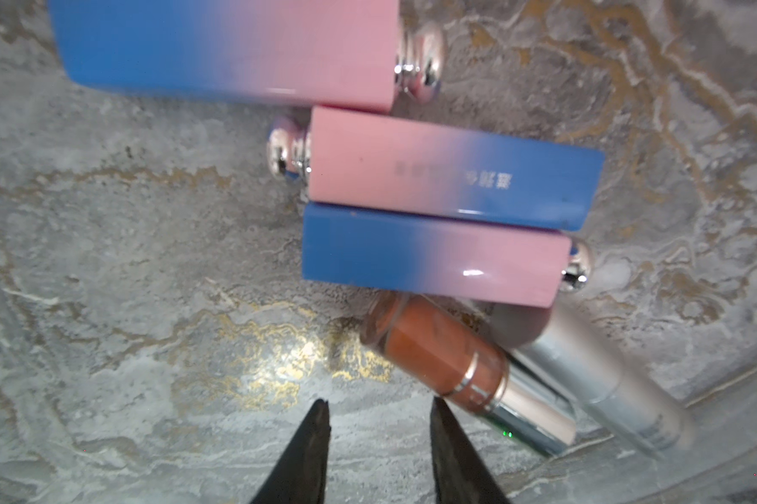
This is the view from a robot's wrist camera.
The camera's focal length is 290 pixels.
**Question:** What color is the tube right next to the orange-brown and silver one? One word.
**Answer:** Silver

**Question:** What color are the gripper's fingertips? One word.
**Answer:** Black

**Question:** In the end effector frame, what up/down move lines me up with the orange-brown lipstick at x=431, y=350 in metres? Return JSON. Count up as positive.
**Answer:** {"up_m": 0.03}

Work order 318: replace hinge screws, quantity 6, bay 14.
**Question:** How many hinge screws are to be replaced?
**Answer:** The work order calls for 6 hinge screws.

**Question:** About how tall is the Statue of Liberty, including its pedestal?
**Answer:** It is about 93 meters tall from the ground to the torch.

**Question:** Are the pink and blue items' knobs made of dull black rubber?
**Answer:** No, the knobs are shiny and silver.

